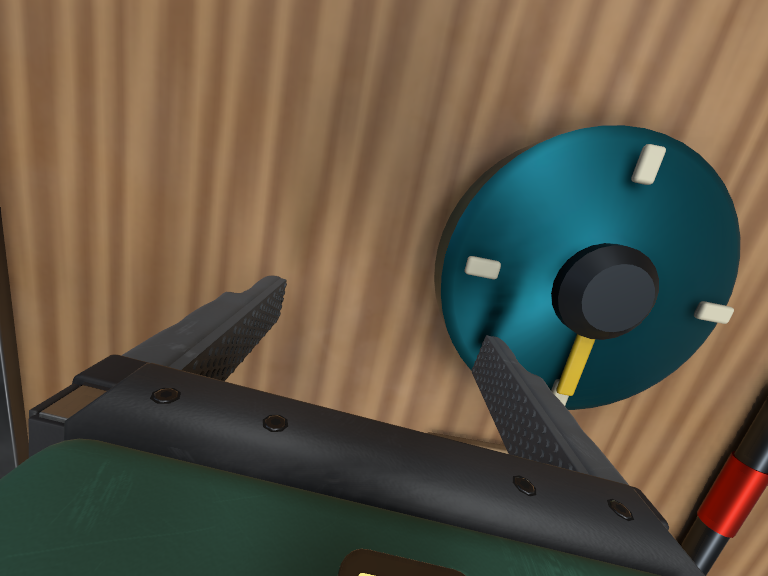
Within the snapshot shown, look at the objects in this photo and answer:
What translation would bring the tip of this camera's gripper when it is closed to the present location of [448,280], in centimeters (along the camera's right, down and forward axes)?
(3.8, -2.6, 1.0)

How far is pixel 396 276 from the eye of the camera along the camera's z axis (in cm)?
22.8

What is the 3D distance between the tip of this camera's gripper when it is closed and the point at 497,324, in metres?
0.068

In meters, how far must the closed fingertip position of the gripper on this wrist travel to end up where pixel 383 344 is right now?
0.060

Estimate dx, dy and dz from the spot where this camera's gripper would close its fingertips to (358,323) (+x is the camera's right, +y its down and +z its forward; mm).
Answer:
(-17, 4, 53)

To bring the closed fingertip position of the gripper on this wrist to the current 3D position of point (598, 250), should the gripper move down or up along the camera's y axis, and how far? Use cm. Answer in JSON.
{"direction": "up", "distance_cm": 4.0}

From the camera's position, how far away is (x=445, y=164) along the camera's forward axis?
20.8 cm

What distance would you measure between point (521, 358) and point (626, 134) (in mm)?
131

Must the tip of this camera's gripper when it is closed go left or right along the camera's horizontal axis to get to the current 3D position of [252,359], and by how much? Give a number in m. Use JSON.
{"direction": "left", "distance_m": 0.096}

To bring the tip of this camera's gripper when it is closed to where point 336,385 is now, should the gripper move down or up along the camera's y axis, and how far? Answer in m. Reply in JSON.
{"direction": "down", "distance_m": 0.051}

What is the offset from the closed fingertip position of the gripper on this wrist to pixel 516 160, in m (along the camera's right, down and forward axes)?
(0.071, -0.089, -0.007)

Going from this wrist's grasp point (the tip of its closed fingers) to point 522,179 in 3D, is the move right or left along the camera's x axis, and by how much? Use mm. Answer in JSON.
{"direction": "right", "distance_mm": 73}

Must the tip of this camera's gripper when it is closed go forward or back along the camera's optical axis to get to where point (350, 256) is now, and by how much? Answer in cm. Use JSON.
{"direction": "forward", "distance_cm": 4.0}

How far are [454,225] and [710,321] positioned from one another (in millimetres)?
159

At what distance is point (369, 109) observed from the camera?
7.88 inches

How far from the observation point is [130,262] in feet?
0.748

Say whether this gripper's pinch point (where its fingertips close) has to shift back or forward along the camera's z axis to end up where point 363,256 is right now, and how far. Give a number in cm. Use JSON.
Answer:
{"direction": "forward", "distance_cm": 4.0}

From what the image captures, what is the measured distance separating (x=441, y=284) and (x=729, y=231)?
0.156 metres

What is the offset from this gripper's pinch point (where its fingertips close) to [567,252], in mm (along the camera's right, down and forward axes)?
(99, -40, -4)

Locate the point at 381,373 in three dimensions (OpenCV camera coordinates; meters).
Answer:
(-0.002, 0.063, 0.248)
